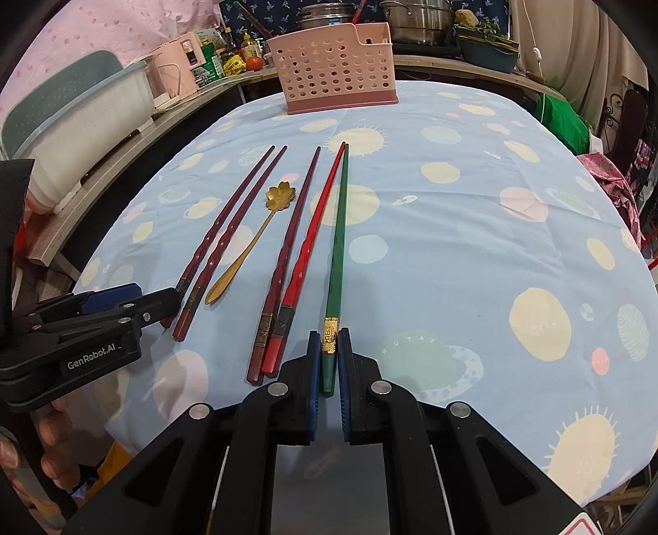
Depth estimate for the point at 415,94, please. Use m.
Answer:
0.352 m
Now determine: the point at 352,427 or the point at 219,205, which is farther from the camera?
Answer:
the point at 219,205
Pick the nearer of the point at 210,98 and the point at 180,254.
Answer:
the point at 180,254
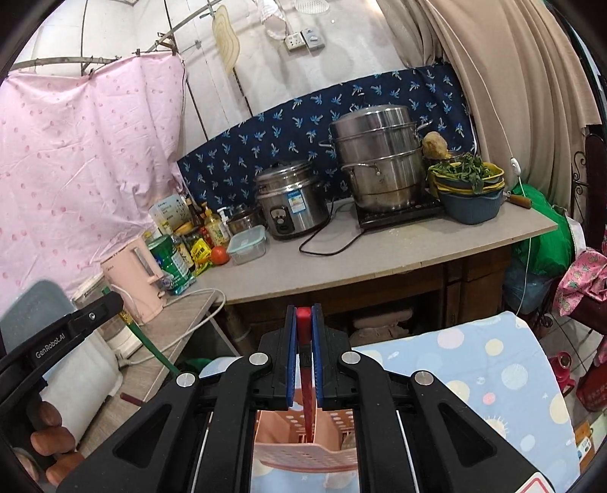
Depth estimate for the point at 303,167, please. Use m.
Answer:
0.796 m
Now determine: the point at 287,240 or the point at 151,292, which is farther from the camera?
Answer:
the point at 287,240
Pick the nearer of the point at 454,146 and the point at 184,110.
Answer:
the point at 454,146
